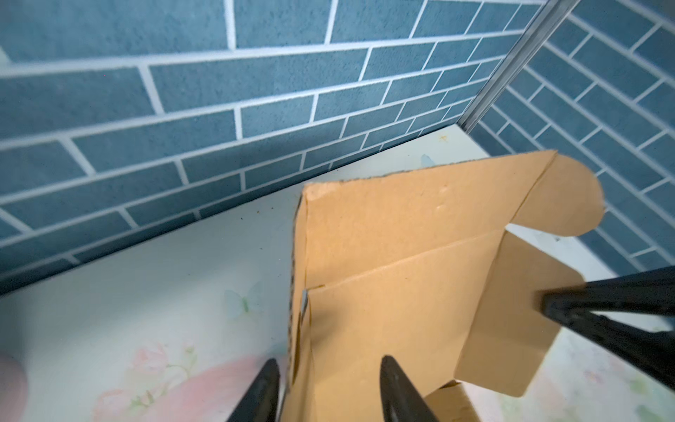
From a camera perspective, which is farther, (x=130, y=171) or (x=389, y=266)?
(x=130, y=171)

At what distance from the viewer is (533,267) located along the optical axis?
0.168 m

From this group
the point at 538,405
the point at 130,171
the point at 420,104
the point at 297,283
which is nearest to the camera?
the point at 297,283

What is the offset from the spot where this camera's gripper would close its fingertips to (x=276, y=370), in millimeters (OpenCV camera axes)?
(-18, -4, -9)

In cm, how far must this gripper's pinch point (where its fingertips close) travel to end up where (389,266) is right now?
6.8

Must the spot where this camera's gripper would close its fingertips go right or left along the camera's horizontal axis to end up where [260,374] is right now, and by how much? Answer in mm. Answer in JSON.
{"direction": "left", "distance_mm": 23}

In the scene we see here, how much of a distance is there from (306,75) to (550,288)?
26.7cm

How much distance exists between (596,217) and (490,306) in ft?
0.289

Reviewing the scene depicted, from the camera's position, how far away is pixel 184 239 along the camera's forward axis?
0.933ft

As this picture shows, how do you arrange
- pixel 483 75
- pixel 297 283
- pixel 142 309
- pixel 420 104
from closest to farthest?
pixel 297 283 < pixel 142 309 < pixel 420 104 < pixel 483 75

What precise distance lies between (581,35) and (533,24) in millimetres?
78

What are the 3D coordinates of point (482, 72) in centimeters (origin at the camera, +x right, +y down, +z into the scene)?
(31.6, -30.2, 48.5)

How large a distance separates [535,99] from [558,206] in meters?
0.505

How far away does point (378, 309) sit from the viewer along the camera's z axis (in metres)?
0.153

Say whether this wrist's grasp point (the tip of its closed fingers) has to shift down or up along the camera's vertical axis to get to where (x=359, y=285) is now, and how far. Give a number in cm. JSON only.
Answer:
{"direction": "up", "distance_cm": 2.1}

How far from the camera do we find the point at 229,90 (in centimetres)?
21.0

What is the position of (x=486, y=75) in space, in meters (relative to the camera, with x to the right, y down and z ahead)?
(0.335, -0.307, 0.501)

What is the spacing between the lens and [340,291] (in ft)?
0.441

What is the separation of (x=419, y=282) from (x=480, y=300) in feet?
0.260

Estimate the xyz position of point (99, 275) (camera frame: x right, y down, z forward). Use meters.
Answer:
(-0.239, 0.043, 0.247)

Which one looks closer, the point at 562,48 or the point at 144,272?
the point at 144,272

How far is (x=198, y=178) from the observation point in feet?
0.869

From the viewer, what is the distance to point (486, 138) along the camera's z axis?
1.984ft

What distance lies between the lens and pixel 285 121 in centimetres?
27.4

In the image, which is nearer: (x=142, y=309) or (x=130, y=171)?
(x=130, y=171)

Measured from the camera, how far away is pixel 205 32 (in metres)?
0.169

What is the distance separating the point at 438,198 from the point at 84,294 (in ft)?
1.084
